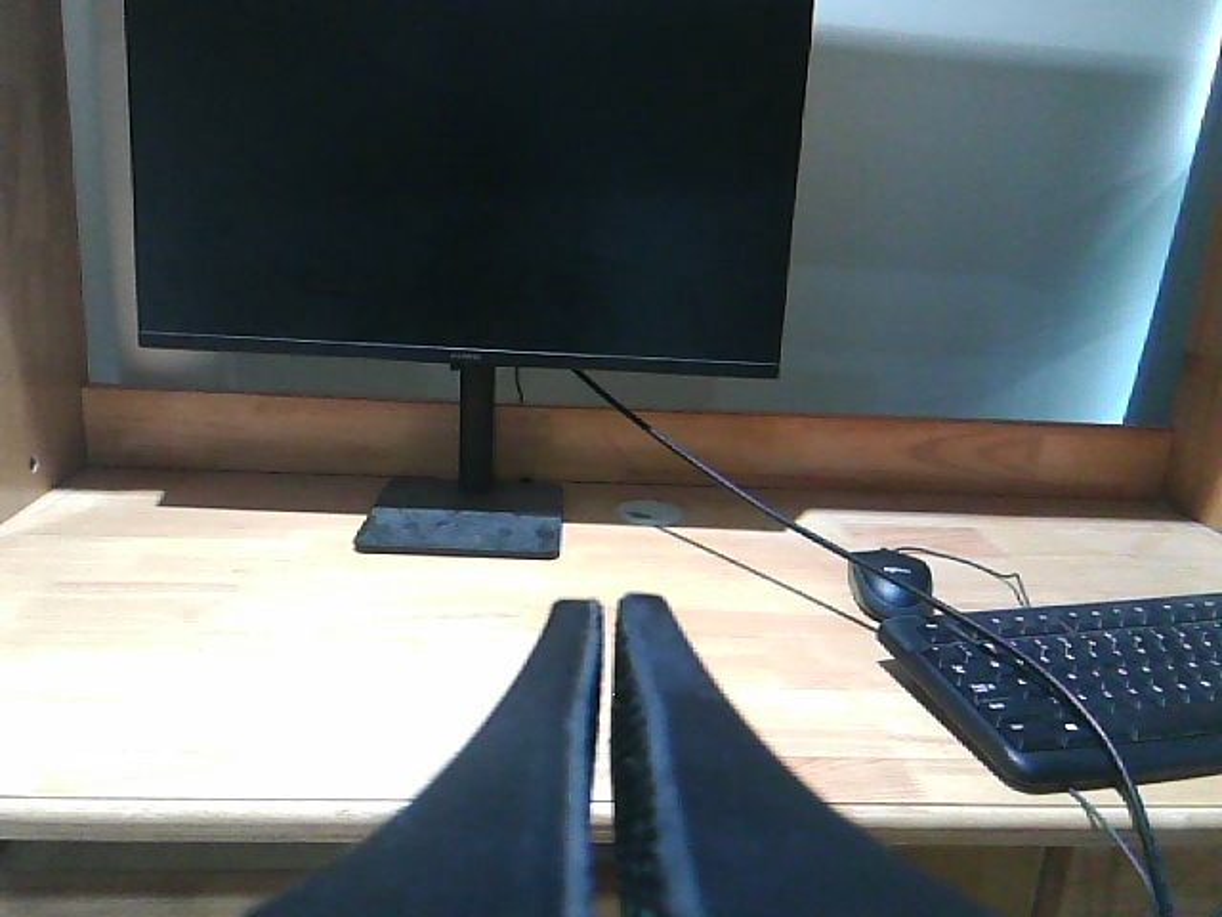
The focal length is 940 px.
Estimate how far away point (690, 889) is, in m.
0.061
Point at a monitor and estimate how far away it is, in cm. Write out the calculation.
Location: (468, 182)
Edges: (136, 278), (787, 278)
Size in pixels = 787 - 136 = 651 px
Real size ≈ 52.8 cm
Distance from the camera = focal length * real size / size in pixels = 940 * 52.8 / 651 = 76.2 cm
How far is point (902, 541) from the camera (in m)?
0.880
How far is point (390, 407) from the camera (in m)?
0.930
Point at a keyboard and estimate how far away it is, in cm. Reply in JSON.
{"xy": [1079, 684], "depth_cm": 59.1}
